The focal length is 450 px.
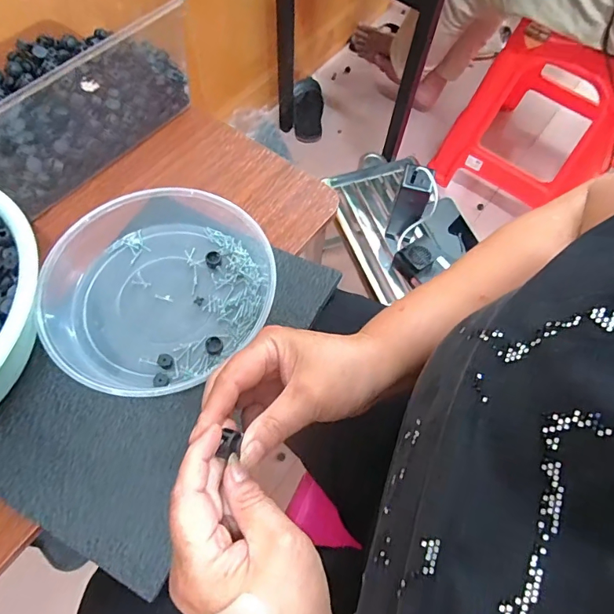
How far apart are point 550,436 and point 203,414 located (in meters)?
0.185

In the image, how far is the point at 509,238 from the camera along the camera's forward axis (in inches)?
13.62

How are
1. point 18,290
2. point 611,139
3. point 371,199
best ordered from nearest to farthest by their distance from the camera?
point 18,290 → point 371,199 → point 611,139

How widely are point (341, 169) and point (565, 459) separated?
1351mm

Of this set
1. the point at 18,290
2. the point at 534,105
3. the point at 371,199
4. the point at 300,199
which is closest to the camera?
the point at 18,290

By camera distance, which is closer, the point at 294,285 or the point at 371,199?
the point at 294,285

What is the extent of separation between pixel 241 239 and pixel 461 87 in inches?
68.03

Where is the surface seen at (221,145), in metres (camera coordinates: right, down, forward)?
(-0.113, -0.213, 0.589)

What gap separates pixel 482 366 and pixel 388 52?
62.97 inches

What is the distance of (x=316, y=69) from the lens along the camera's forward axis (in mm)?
1612

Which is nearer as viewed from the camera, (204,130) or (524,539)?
(524,539)

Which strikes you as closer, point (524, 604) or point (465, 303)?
point (524, 604)

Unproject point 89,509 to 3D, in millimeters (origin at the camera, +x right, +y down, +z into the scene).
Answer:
(-189, 177, 388)

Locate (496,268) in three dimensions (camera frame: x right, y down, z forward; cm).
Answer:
(14.1, -2.8, 33.1)

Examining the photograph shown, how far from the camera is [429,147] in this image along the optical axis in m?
1.668

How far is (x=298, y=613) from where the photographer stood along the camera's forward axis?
0.218 m

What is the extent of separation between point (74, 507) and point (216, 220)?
0.326 meters

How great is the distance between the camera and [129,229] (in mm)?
526

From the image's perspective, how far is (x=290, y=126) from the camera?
142.8cm

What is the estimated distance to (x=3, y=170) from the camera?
0.523 m

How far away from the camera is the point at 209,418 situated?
0.267 m

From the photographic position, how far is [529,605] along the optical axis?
154mm

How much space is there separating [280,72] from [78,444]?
1.292 metres
